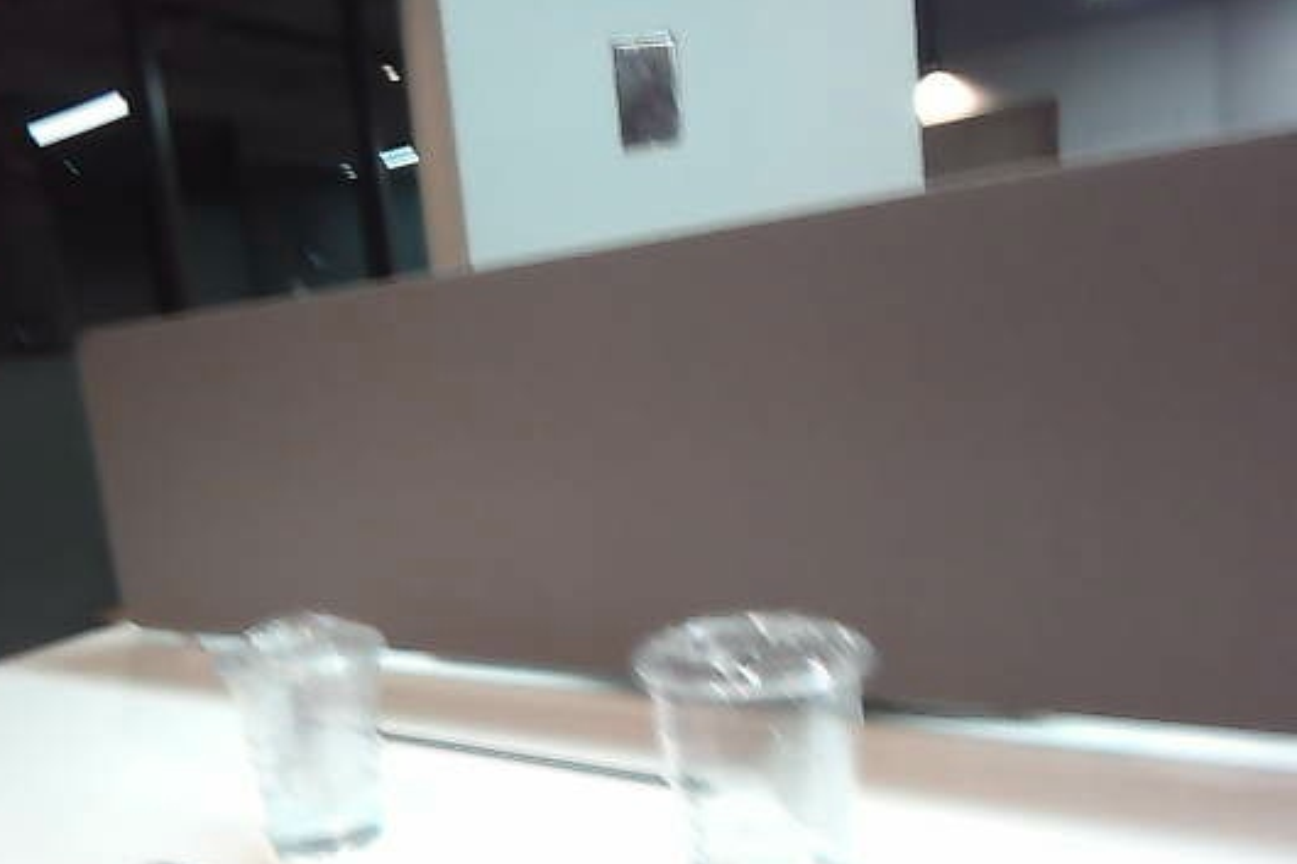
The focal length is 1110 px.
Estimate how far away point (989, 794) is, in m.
0.620
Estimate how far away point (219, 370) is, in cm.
102.7
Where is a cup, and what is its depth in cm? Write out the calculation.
Position in the image: (299, 674)
Edges: (286, 618), (358, 842)
Size in pixels = √((358 − 286)² + (842 − 618)²) = 235 px
Physical size ≈ 13.7 cm
Depth = focal length × physical size ÷ size in pixels = 1110 × 13.7 ÷ 235 = 64.7 cm
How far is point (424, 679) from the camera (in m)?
0.967
